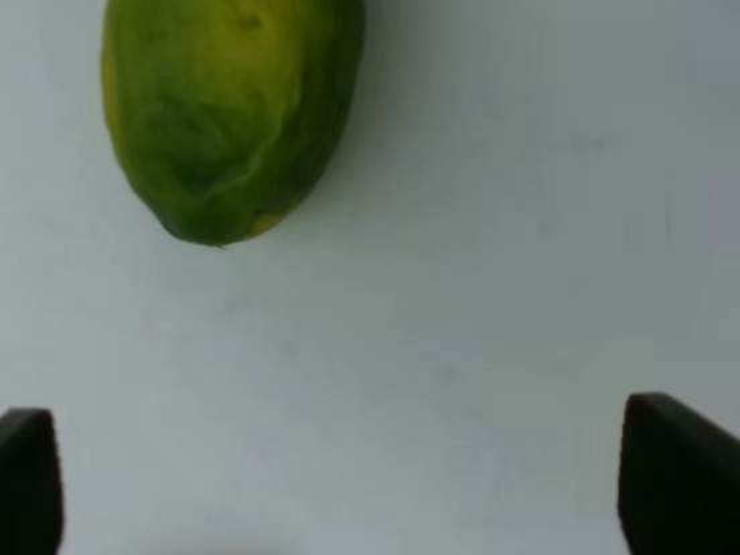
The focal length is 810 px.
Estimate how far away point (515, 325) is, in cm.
23.3
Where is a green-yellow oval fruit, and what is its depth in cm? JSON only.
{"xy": [235, 35], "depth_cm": 16.8}
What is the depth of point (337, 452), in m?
0.235
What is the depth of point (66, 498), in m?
0.235
